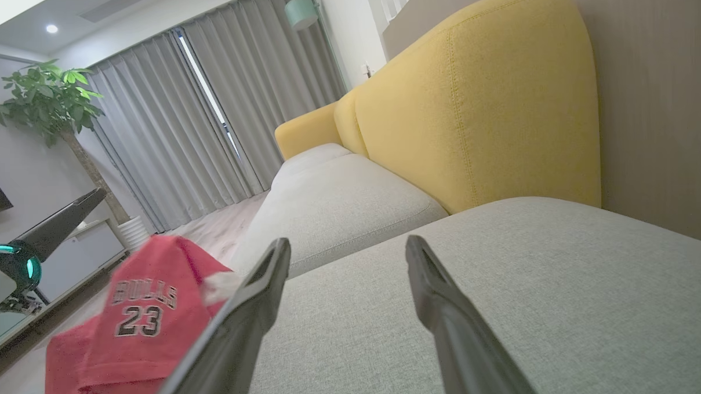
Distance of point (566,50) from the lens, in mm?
520mm

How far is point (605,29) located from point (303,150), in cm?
241cm

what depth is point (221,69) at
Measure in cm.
331cm

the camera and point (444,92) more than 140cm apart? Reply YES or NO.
NO

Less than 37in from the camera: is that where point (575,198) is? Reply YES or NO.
YES

